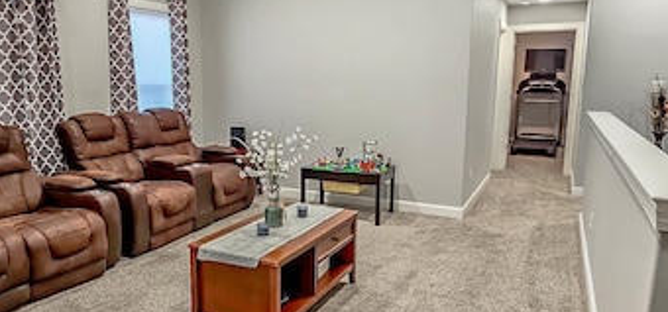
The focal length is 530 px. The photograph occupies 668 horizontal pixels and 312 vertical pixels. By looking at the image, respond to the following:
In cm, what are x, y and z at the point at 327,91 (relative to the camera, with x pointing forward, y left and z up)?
(577, 10, 70)

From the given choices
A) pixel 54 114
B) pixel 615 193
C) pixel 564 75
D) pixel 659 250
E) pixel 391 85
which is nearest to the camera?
pixel 659 250

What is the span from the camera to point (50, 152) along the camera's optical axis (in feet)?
14.5

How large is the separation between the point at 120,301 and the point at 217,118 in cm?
349

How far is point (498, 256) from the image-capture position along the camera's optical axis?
429cm

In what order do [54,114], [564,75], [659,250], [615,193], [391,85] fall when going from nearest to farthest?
[659,250]
[615,193]
[54,114]
[391,85]
[564,75]

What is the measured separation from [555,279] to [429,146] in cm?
192

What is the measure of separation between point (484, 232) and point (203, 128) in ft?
11.4

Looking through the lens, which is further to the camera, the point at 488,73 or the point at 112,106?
the point at 488,73

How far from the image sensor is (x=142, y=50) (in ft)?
18.0

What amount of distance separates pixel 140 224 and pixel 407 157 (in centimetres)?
276

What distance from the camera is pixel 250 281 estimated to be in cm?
270

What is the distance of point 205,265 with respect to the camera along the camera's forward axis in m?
2.82

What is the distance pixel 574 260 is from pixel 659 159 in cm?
245

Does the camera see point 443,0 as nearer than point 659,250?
No

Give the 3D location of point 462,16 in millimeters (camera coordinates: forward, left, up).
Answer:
(5085, -1159, 1287)

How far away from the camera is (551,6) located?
7.74m

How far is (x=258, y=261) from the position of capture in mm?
2613

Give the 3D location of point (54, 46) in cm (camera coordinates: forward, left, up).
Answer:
(434, 239, 94)

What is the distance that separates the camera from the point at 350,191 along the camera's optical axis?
5122mm

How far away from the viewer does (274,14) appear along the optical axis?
19.3ft

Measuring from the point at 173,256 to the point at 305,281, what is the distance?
142cm

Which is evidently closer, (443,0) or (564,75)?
(443,0)
